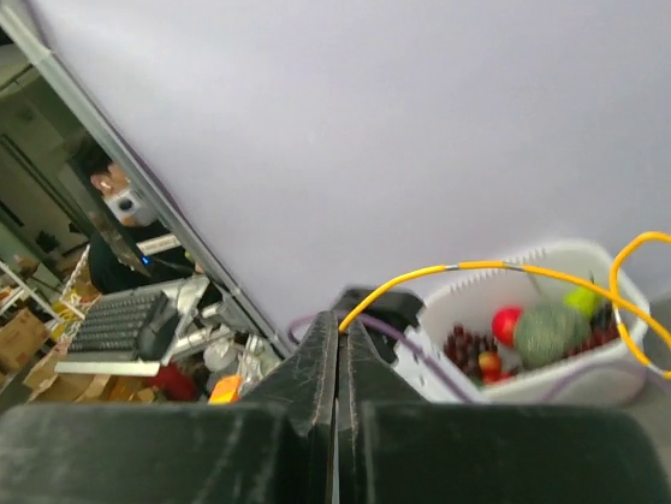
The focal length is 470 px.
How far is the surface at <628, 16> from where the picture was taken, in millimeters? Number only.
639
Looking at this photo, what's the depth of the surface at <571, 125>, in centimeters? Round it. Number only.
72
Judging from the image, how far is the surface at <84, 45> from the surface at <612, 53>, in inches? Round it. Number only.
31
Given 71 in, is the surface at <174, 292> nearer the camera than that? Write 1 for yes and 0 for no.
1
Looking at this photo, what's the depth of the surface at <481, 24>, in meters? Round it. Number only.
0.66
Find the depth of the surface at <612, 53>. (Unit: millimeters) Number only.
664
